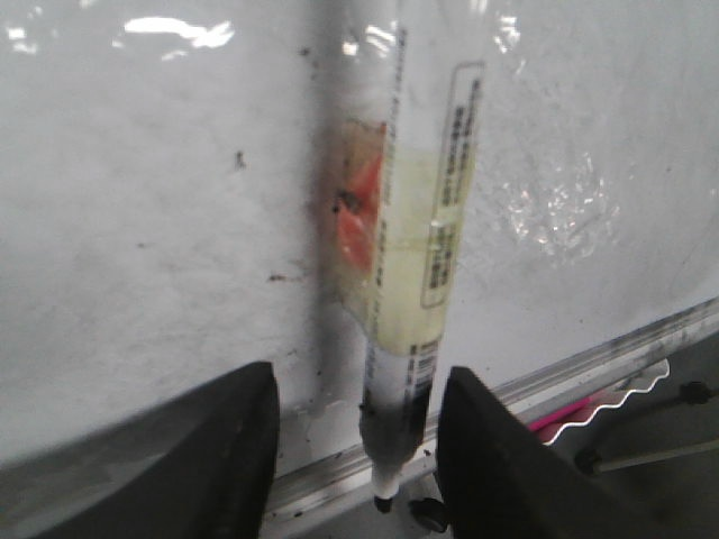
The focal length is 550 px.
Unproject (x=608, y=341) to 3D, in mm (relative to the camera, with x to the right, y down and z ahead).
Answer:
(97, 37, 219)

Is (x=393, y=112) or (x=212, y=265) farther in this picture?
(x=212, y=265)

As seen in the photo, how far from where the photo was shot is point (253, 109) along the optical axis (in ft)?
0.321

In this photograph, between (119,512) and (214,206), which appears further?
(214,206)

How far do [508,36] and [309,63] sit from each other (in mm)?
50

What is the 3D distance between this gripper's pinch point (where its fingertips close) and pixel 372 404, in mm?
6

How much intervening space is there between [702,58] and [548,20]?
75 millimetres

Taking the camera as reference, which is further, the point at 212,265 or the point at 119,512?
the point at 212,265

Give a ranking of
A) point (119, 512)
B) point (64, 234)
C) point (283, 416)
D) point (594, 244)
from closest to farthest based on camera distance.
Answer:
point (119, 512), point (64, 234), point (283, 416), point (594, 244)

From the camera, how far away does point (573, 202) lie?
0.543 feet

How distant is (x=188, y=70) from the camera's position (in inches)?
3.50

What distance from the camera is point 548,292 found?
0.179 meters

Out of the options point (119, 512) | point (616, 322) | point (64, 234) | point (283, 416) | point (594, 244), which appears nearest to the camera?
point (119, 512)

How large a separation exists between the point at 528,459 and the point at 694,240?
18.6 centimetres

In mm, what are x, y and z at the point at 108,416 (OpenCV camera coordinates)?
(-49, 33, 108)

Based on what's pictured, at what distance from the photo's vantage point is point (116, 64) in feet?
0.272

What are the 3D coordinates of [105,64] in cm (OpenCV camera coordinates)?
(-3.8, -2.7, 8.2)

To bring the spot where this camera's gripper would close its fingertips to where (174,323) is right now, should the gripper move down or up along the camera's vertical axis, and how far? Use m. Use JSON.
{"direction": "up", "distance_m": 0.018}

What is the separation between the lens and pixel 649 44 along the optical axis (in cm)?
15.4

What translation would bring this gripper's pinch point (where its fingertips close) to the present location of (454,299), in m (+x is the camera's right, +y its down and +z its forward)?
(0.026, -0.019, 0.037)

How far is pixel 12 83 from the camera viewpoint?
0.253 feet

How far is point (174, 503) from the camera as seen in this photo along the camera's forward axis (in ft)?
0.219

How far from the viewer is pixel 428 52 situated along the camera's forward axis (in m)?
0.078

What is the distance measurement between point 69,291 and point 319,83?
0.057 metres

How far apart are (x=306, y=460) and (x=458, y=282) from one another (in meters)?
0.062

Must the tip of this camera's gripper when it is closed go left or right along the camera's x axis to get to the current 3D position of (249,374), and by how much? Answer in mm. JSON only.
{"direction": "left", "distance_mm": 20}
